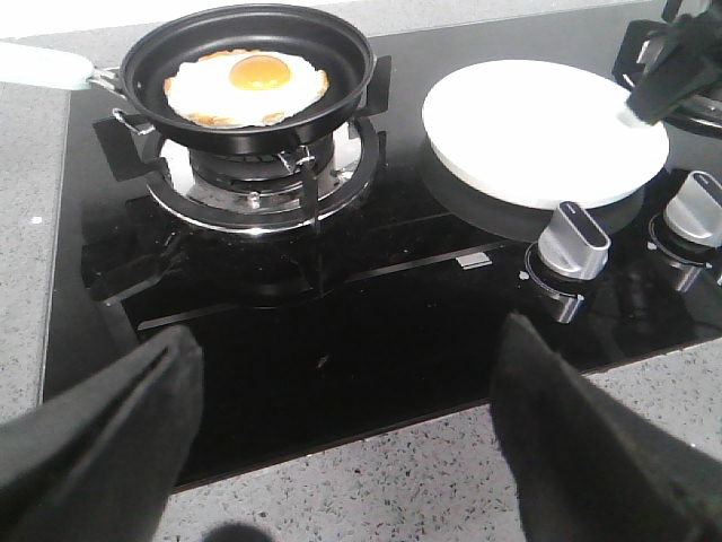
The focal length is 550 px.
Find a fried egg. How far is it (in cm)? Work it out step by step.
Location: (239, 87)
Edges: (164, 88), (326, 88)
Apparent size = 326 - 164 = 162 px
True size ≈ 10.7 cm
Distance from the camera = focal length · true size / apparent size = 550 · 10.7 / 162 = 36.3 cm
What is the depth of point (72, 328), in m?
0.322
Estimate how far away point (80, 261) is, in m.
0.356
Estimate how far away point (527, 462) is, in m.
0.095
